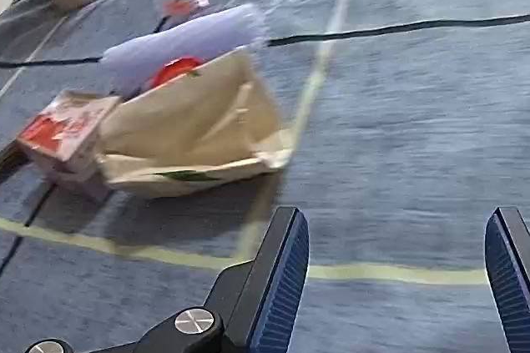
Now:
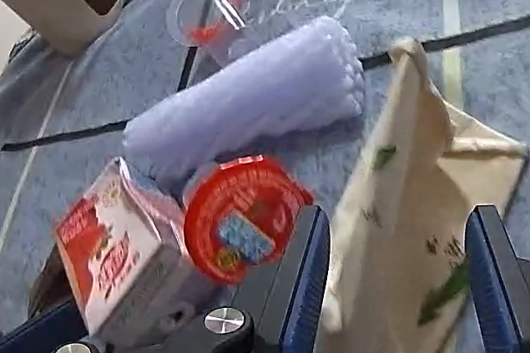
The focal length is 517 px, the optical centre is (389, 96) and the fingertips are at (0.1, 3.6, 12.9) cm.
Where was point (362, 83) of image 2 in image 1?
[265, 53]
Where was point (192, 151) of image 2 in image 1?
[143, 76]
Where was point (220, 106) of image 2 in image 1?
[171, 47]
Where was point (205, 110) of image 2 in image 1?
[157, 51]
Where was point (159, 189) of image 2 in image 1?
[115, 99]
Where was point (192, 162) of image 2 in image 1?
[141, 83]
